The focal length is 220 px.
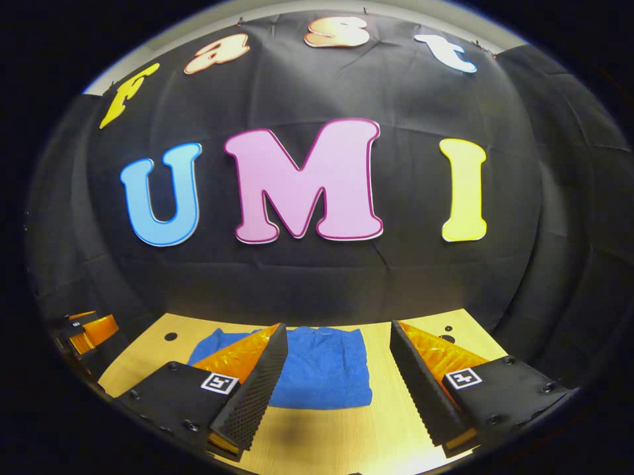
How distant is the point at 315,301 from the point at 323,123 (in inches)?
20.30

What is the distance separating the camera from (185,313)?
63.4 cm

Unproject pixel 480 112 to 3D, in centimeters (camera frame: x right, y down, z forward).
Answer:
(47.2, -43.6, 37.2)

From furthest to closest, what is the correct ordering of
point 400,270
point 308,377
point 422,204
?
point 400,270
point 422,204
point 308,377

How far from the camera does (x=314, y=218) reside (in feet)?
1.57

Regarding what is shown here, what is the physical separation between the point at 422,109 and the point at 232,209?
562mm

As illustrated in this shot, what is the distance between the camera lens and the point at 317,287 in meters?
0.55

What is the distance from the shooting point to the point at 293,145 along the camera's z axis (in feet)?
1.41

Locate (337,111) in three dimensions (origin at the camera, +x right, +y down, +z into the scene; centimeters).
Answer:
(4.1, -32.9, 40.4)

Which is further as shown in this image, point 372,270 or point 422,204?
point 372,270

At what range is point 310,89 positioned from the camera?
39.0cm

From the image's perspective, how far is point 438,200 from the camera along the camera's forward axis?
448 mm

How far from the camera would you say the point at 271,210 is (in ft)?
1.57

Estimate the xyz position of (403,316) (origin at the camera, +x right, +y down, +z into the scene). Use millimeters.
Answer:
(264, 281, 574)

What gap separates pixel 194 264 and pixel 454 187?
2.476 feet

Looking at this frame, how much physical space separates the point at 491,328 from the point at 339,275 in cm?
77.1

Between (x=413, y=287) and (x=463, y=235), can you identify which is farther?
(x=413, y=287)

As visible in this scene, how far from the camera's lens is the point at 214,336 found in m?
0.54

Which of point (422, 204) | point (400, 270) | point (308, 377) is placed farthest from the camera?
point (400, 270)

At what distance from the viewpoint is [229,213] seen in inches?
19.32

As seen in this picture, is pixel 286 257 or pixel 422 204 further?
pixel 286 257

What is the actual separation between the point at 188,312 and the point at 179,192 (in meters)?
0.48

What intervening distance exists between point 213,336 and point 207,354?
97 mm
